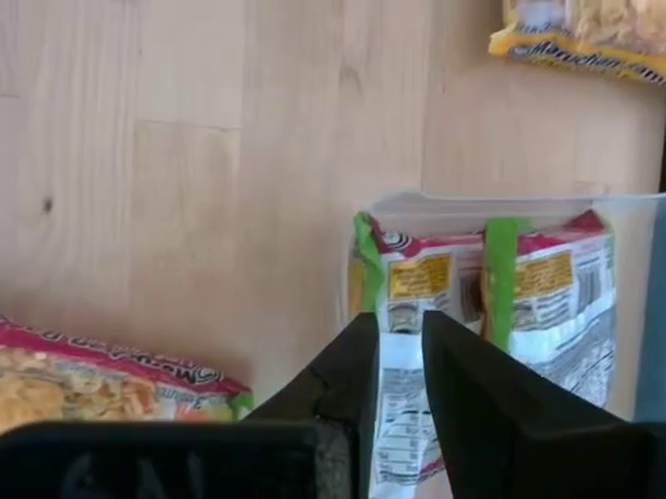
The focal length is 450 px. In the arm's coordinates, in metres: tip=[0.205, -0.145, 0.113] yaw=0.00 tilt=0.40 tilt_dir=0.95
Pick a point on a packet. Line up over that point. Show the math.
Packet: pixel (647, 40)
Spot straight below the gripper: (315, 281)
Gap right in the picture ≈ 0.163 m
Gap up in the picture ≈ 0.123 m
Picture right, in the arm's axes = (cos(yaw), sin(yaw)) = (cos(0.00), sin(0.00)) = (1.000, 0.000)
Picture up, in the arm's axes = (-sin(yaw), cos(yaw)) = (0.000, 1.000)
Move = gap right × picture right + gap up × picture up = 0.163 × (1.000, 0.000) + 0.123 × (0.000, 1.000) = (0.163, 0.123) m
Goal = tip + move = (0.205, -0.145) + (0.163, 0.123) = (0.368, -0.022) m
Distance to move = √(0.163² + 0.123²) = 0.204 m
Lined up to begin with (within 0.02 m)? 0.204 ≥ 0.02, so no
